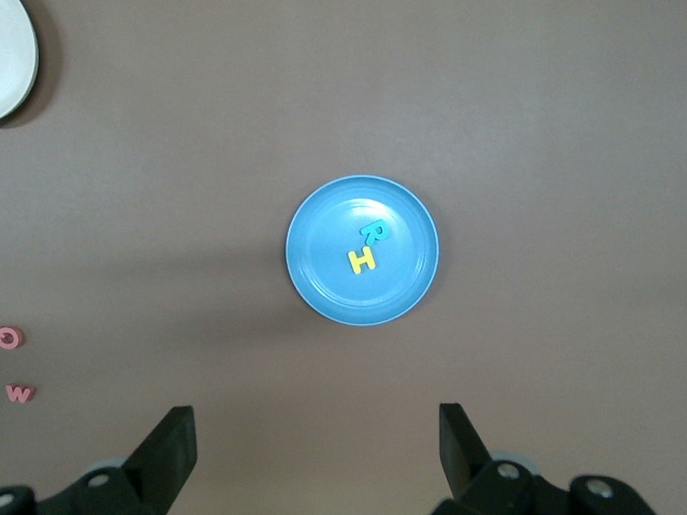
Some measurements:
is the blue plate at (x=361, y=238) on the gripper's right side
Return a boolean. true
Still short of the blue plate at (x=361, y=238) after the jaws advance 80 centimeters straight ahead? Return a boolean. false
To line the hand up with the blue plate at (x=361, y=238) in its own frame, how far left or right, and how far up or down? 3.5 centimeters to the right and 4.2 centimeters up
